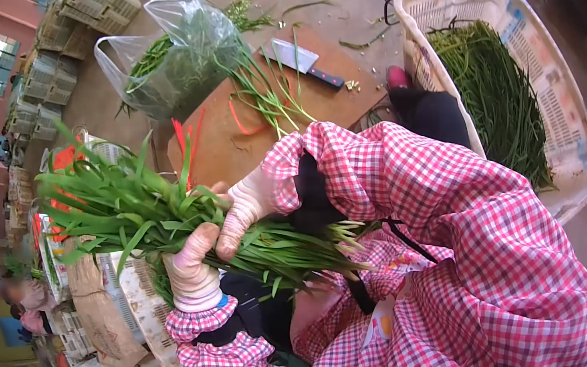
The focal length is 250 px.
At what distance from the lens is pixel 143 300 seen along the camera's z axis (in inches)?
31.67

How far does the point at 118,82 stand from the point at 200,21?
1.569 ft

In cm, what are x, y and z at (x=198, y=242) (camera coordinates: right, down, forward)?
(-9.3, 6.0, 22.7)

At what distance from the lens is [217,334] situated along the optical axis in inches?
10.45

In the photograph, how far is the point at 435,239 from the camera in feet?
0.764

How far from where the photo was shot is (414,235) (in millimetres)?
244

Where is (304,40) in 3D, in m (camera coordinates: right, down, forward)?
(0.038, -0.413, 0.635)

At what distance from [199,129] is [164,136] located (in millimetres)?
727

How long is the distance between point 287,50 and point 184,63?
1.359ft

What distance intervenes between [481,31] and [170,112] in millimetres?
1238

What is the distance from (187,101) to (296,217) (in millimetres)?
782

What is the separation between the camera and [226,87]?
0.705m

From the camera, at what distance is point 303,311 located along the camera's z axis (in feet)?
1.439

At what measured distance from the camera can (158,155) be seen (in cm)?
124.3

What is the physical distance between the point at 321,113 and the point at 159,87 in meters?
0.647

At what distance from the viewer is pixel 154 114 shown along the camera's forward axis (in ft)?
3.017

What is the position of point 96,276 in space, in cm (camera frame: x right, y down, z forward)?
(-93.8, 48.1, 85.0)

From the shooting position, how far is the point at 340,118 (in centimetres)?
56.9
